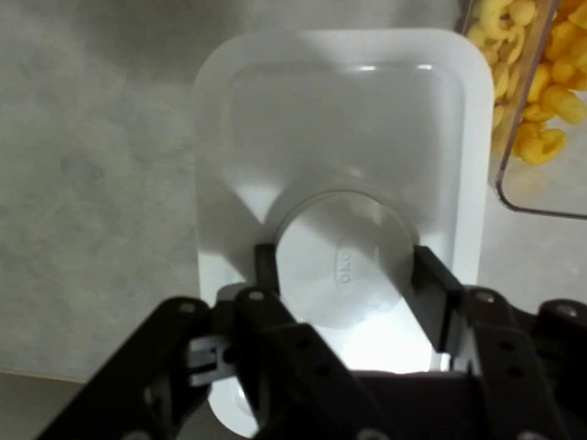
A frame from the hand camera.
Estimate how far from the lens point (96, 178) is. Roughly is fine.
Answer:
Approx. 47cm
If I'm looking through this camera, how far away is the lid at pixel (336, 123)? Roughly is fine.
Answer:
Approx. 17cm
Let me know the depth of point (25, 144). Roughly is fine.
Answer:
Approx. 45cm
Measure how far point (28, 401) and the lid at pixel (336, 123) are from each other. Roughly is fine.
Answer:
Approx. 76cm
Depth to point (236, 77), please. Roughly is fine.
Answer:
Approx. 16cm
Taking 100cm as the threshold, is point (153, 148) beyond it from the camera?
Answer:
No
